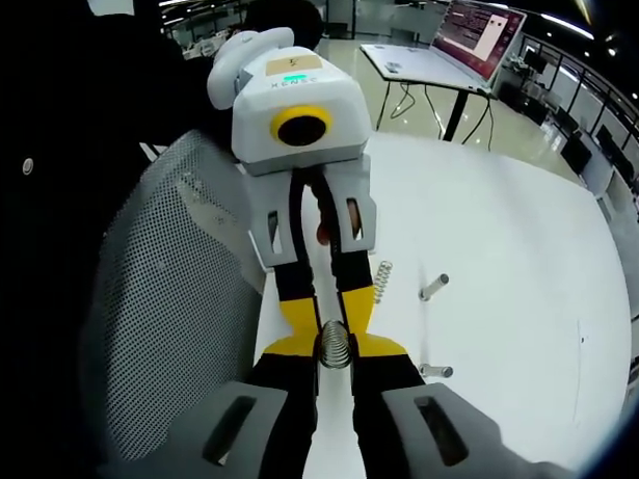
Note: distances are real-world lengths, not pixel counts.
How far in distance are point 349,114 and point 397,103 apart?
92.50 inches

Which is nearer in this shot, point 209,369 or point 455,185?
point 209,369

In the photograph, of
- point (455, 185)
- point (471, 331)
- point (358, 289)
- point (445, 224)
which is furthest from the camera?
point (455, 185)

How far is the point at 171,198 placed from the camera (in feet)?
0.584

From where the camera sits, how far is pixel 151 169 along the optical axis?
152 millimetres

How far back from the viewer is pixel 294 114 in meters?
0.077

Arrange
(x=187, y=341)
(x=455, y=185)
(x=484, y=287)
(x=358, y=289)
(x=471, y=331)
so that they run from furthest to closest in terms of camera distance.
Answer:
(x=455, y=185)
(x=484, y=287)
(x=471, y=331)
(x=187, y=341)
(x=358, y=289)

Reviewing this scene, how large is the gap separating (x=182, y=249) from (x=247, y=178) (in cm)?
12.0

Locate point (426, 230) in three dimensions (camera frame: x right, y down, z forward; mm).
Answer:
(154, -14, 291)

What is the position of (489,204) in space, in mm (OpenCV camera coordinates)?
(312, -66, 313)

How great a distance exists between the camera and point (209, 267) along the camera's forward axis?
21.9cm

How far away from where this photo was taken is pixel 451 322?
220 millimetres

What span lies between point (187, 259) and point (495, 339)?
379 millimetres

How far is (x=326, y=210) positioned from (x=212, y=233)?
0.146 m

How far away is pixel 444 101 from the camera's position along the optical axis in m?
2.011

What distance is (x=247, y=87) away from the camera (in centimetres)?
7.4

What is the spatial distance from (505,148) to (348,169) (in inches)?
104.21

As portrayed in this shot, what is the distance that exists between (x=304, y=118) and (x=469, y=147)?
0.510m

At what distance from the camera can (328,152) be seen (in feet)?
0.381

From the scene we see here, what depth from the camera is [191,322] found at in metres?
0.188

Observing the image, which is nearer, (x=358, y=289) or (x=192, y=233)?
(x=358, y=289)

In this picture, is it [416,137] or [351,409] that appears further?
[416,137]

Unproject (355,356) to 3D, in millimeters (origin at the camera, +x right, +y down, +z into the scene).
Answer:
(15, 49, 82)
